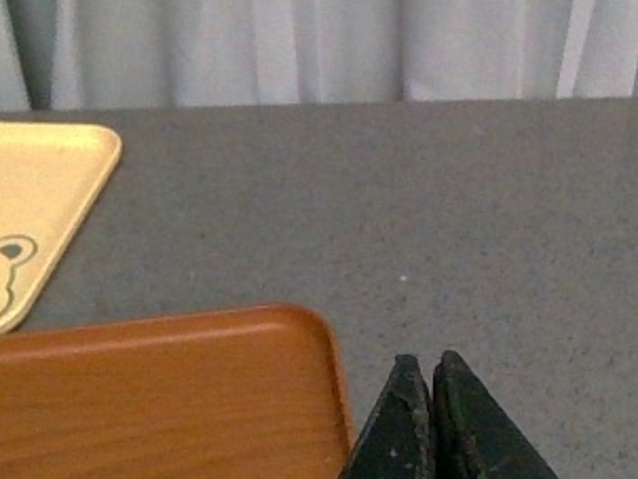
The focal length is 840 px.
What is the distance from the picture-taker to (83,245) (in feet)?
1.748

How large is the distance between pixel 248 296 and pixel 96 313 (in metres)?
0.085

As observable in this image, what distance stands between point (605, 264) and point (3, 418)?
0.339m

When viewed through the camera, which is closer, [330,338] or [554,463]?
[554,463]

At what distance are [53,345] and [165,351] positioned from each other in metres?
0.060

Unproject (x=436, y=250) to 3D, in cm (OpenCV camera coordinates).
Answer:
(7.2, 0.6, 51.3)

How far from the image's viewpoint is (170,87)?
2.249 ft

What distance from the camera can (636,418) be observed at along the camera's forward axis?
40.1 centimetres

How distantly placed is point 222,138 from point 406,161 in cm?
14.1

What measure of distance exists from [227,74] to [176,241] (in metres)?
0.182

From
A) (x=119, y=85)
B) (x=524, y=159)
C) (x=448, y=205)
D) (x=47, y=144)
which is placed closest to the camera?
(x=448, y=205)

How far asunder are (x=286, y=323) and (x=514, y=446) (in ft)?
1.243

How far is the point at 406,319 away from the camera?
0.463 m

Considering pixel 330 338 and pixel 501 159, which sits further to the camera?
pixel 501 159

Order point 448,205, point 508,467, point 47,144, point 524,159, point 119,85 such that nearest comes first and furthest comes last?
point 508,467 → point 448,205 → point 524,159 → point 47,144 → point 119,85

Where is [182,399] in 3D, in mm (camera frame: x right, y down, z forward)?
(-66, 78, 422)

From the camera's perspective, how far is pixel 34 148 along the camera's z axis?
2.066ft

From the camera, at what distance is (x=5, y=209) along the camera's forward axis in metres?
0.568

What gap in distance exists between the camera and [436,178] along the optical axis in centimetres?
57.8

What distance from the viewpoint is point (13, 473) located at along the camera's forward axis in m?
0.393

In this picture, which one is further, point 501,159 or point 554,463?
point 501,159

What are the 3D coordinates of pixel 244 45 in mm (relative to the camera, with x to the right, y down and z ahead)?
(-57, -150, 642)

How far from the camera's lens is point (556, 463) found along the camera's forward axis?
383 mm
